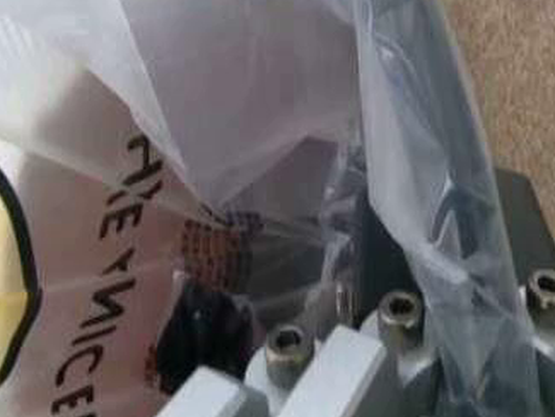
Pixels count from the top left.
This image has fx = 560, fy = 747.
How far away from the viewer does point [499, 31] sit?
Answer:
~40.7 centimetres
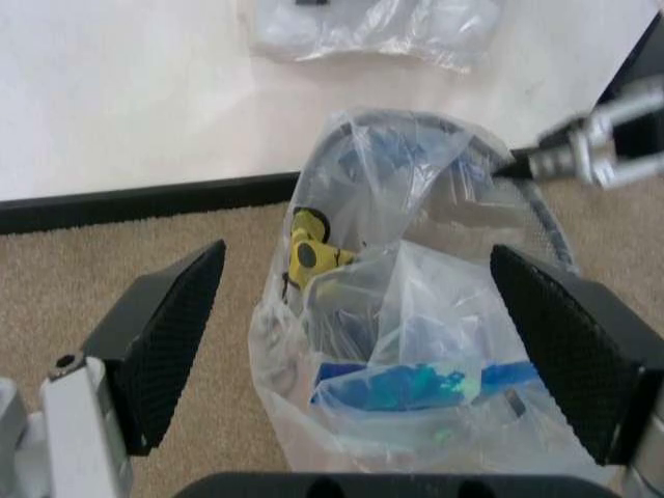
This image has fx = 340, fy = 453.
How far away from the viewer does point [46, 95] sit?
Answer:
~41.0 centimetres
